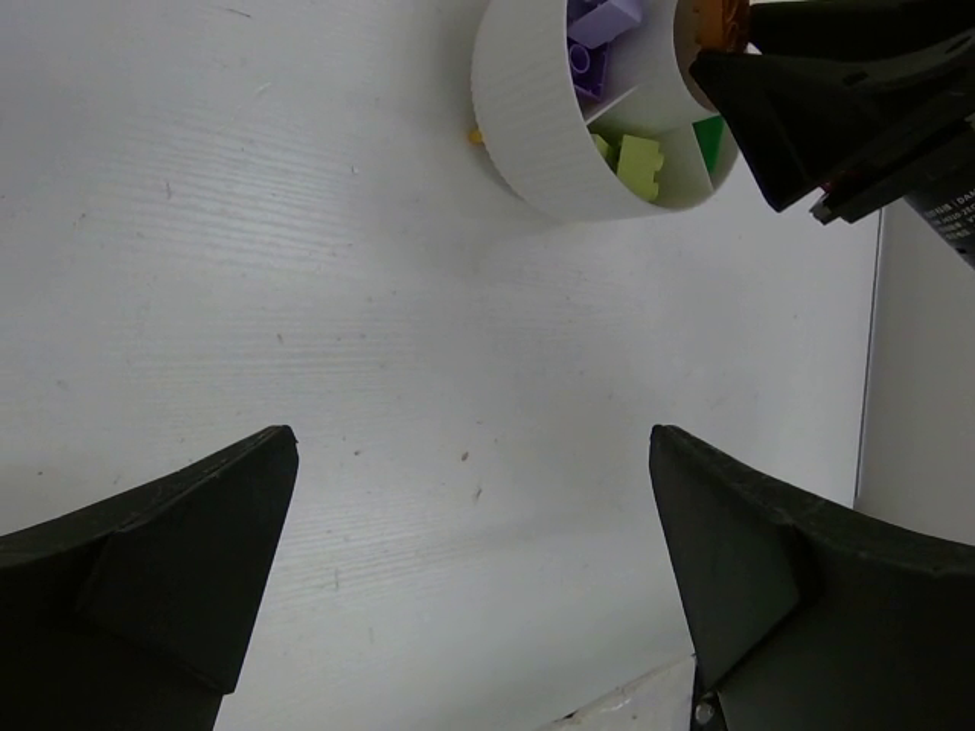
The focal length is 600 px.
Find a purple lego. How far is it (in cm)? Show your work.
Pixel: (587, 64)
Edges: (588, 49), (588, 101)
Size in pixels = 101 - 49 = 52 px
Actual size ≈ 2.4 cm
Distance from the camera = focal length · actual size / size in pixels = 600 · 2.4 / 52 = 27.7 cm
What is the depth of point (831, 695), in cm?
7.3
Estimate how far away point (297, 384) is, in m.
0.299
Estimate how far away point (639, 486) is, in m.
0.467
